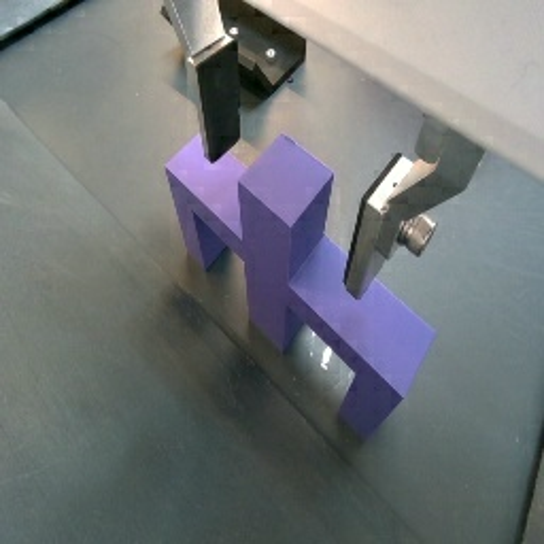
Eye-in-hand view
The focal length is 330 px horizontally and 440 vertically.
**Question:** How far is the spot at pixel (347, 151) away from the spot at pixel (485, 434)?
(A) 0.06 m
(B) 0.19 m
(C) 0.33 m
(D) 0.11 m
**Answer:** (B)

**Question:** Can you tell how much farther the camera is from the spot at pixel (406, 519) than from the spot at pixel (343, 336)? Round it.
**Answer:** 0.03 m.

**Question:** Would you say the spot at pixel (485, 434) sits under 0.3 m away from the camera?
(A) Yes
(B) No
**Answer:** (A)

